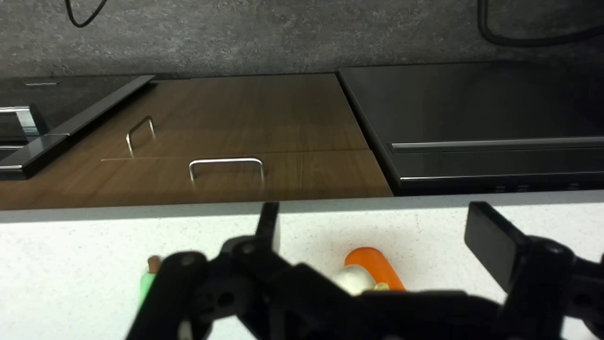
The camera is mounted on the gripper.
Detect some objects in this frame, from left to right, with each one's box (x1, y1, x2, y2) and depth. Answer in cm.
1. black dishwasher: [0, 75, 153, 180]; 67.0 cm
2. wooden cabinet: [81, 74, 368, 159]; 74.9 cm
3. black dishwasher: [339, 62, 604, 195]; 59.4 cm
4. orange carrot: [344, 247, 405, 291]; 39.8 cm

